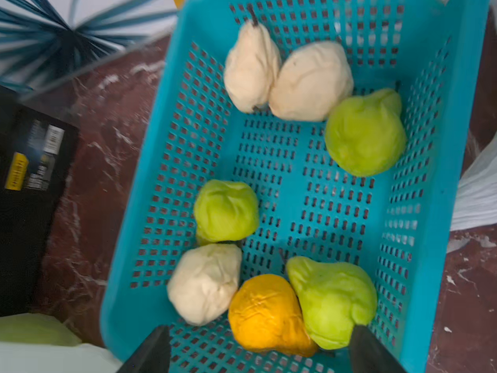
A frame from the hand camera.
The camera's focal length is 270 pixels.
Measured sideways from the fingers, the position of the teal basket at (402, 9) is 12 centimeters right.
